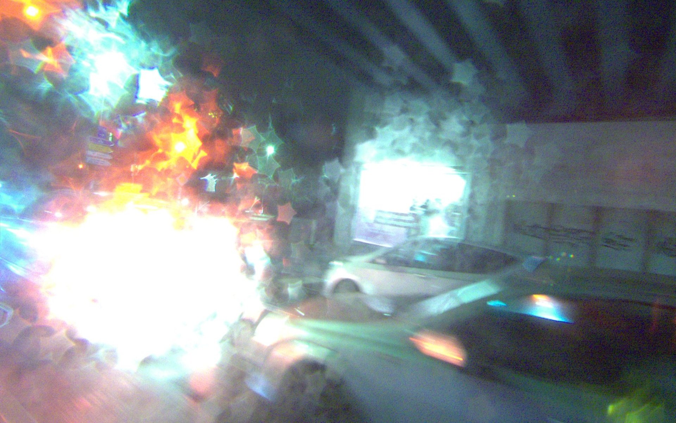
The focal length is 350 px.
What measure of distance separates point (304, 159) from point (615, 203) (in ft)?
83.3

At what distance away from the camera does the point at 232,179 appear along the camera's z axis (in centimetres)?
5154

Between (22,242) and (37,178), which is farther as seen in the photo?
(37,178)

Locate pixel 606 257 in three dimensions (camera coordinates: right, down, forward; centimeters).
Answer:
(684, 89, 892)

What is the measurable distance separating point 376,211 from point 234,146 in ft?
190

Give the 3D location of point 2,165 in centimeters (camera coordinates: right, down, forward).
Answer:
(-4768, -750, 4924)

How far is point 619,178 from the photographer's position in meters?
8.85

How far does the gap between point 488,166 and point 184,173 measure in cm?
1155

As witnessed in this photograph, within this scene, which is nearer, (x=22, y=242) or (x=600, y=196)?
(x=22, y=242)

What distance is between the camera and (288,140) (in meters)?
31.2

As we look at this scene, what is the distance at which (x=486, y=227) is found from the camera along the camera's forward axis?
34.1ft

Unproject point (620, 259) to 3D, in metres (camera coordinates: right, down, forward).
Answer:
(7.08, 0.93, 8.77)

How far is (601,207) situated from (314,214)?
12027 millimetres

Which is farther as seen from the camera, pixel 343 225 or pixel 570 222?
pixel 343 225

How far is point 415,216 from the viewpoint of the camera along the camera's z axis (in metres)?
11.4

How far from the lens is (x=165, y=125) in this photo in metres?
59.0

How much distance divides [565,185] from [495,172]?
1.83m

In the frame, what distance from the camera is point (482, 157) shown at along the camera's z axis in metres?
10.6

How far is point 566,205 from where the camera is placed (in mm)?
9400

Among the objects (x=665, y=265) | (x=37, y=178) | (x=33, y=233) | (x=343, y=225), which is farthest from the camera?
(x=37, y=178)

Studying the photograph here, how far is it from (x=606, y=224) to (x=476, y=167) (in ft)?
11.8

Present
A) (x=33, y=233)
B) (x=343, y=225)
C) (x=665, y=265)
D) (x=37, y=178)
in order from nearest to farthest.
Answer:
(x=33, y=233), (x=665, y=265), (x=343, y=225), (x=37, y=178)

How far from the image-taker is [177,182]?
14.2 metres
